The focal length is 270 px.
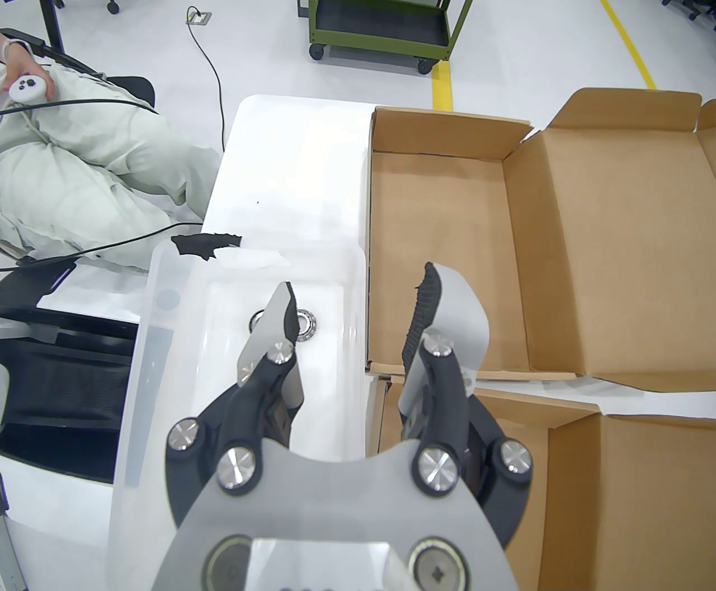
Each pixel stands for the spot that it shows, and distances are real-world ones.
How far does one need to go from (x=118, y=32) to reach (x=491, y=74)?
6.472 ft

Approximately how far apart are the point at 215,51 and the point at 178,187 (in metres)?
1.20

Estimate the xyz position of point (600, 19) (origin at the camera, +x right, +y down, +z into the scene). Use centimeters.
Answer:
(172.8, -180.0, 152.4)

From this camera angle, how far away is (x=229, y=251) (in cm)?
25.7

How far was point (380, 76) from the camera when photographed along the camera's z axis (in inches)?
48.79

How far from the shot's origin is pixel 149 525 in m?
0.26

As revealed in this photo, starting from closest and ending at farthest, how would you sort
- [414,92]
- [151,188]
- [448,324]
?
[448,324] < [151,188] < [414,92]

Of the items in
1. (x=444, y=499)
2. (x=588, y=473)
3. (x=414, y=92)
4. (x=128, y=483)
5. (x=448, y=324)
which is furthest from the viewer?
(x=414, y=92)

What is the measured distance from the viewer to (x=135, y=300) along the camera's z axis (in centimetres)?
54.5

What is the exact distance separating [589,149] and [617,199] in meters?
0.07

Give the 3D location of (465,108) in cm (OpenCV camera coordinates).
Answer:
(54.5, -81.3, 119.3)

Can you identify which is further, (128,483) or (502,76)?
(502,76)

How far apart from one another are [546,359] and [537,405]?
2.67 inches

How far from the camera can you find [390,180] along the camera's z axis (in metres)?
0.37

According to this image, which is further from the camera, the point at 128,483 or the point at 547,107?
the point at 547,107

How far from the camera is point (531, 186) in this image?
32.9 centimetres

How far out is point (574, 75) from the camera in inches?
52.06

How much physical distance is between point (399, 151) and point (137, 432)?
43.3 centimetres

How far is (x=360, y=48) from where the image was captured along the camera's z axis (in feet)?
4.22

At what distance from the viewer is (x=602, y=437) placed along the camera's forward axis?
22.2 cm

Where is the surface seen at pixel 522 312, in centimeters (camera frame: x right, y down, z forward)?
(21.5, 3.5, 32.0)

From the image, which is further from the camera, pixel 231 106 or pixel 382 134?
pixel 231 106

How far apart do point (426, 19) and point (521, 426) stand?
1653 millimetres
